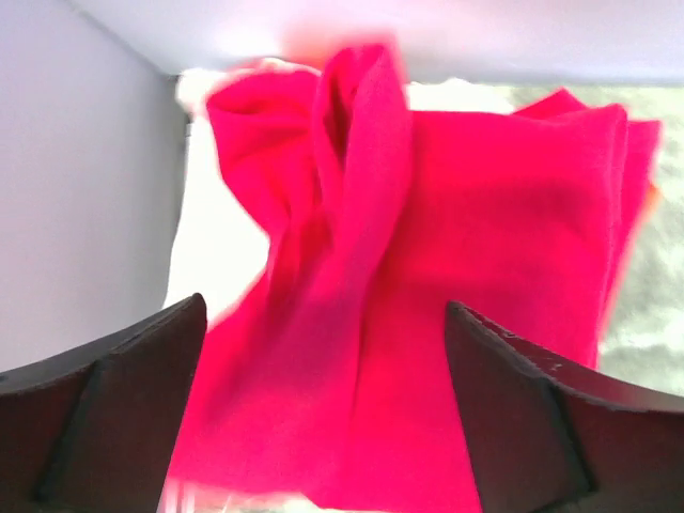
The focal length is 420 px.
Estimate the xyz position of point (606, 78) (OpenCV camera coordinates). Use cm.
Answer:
(15.9, -10.8, 24.8)

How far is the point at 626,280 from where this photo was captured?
255mm

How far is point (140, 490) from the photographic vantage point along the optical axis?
10.3 centimetres

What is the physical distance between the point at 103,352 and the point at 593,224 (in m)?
0.187

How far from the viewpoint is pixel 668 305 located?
0.251 m

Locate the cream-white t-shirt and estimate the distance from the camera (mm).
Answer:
(224, 247), 270 mm

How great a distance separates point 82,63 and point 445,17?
0.678ft

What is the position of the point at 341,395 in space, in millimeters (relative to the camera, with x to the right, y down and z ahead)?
(0, 59, 181)

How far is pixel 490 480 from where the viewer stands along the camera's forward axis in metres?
0.105

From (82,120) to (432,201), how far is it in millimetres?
211

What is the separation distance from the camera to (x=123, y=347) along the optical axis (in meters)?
0.097

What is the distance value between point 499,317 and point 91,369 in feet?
0.517

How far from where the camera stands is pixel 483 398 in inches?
4.28

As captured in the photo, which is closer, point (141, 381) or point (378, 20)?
point (141, 381)

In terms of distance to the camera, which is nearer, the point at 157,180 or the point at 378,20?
the point at 378,20

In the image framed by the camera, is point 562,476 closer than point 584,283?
Yes

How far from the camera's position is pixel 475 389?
11.6 cm

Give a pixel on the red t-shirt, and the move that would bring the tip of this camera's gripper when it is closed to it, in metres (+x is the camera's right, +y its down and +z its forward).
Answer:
(482,213), offset (0.071, -0.039, 0.041)

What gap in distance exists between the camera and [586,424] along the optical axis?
2.49 inches
